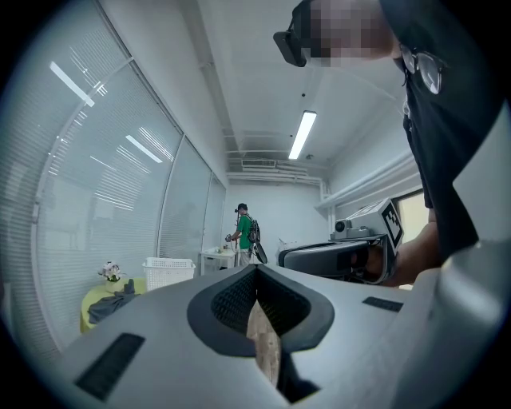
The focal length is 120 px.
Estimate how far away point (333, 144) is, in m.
2.542
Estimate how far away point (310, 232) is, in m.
3.239
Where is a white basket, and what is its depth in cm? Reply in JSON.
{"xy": [162, 272], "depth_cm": 61.9}
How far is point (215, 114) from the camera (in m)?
2.163
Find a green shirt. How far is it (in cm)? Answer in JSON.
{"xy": [243, 224], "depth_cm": 233.5}
